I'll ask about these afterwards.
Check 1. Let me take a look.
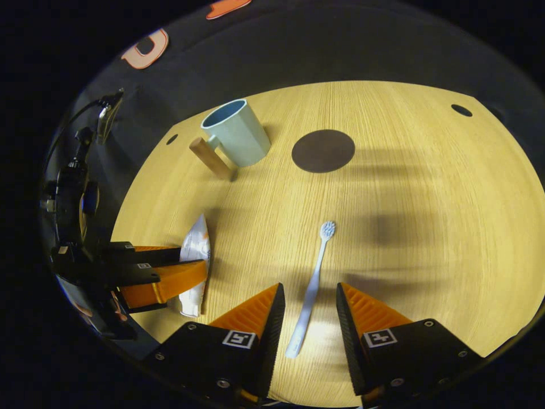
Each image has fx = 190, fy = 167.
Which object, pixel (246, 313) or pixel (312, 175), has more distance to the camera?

pixel (312, 175)

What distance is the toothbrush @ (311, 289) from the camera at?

16.4 centimeters

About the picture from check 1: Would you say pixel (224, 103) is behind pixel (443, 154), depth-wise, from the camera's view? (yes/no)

yes

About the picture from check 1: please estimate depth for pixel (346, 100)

29.3 centimeters

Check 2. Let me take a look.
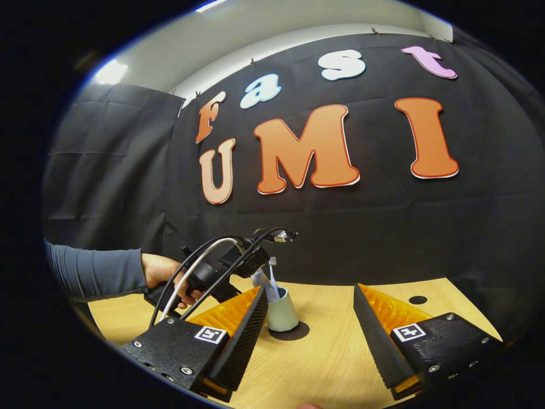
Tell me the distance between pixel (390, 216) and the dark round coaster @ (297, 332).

41.2 centimeters

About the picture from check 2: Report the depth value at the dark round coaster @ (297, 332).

31.4 centimeters

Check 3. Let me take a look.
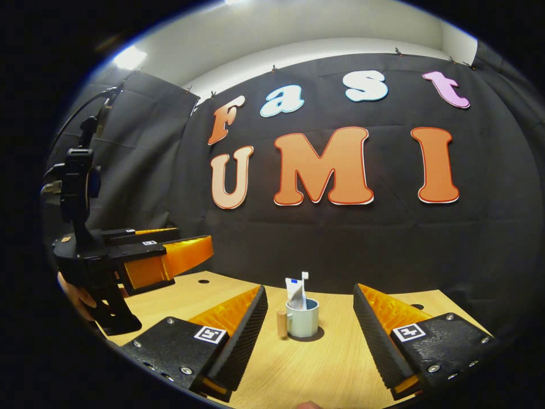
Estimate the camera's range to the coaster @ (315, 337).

31.9 centimeters

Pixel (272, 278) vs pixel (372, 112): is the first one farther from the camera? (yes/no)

yes

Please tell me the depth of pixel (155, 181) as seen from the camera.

89.3 centimeters

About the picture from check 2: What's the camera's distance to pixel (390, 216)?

41.1 centimeters

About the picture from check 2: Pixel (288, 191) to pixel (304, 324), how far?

44.4 centimeters

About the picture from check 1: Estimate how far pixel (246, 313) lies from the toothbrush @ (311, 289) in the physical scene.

8.9 centimeters

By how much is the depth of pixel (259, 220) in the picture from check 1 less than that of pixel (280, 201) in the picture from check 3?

43.0 centimeters

